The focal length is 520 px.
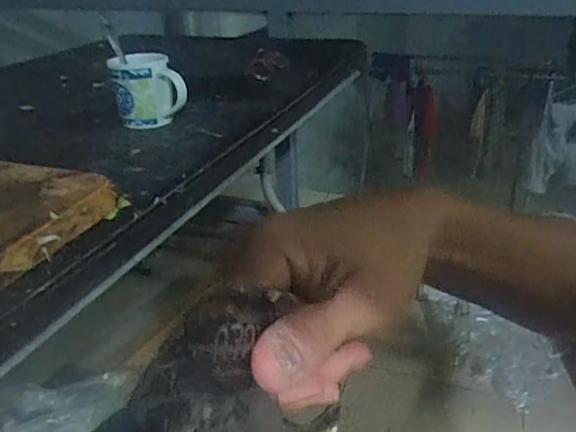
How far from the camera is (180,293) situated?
167.3 cm

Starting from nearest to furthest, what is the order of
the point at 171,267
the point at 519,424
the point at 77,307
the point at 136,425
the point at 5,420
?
the point at 77,307, the point at 136,425, the point at 5,420, the point at 519,424, the point at 171,267

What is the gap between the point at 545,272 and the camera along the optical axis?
1.045ft

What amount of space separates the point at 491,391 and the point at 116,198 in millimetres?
1024

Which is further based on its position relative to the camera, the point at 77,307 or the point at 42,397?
the point at 42,397

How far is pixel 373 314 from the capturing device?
0.659 ft

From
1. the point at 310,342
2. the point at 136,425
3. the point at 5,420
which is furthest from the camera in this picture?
the point at 5,420

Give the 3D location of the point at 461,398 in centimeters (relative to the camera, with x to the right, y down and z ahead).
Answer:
(39.6, 41.6, 119.1)

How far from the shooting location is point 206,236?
5.090 ft

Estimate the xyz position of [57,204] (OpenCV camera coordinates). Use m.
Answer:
(-0.202, -0.010, 0.459)

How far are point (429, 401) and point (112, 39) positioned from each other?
3.218ft

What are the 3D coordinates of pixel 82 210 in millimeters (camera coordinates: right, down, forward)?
(-185, -5, 472)

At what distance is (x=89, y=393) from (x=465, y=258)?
30.54 inches

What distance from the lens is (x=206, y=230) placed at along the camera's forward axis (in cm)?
152.8

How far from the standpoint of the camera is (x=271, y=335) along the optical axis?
0.581 feet

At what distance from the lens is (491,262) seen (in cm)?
29.4

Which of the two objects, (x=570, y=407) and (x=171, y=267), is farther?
(x=171, y=267)

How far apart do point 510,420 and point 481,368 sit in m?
0.125

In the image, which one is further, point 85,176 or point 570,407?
point 570,407

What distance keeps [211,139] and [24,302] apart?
0.363 meters

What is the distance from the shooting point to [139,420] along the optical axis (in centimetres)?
58.9

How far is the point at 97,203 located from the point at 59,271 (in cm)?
8.2

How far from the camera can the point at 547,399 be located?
1.170m
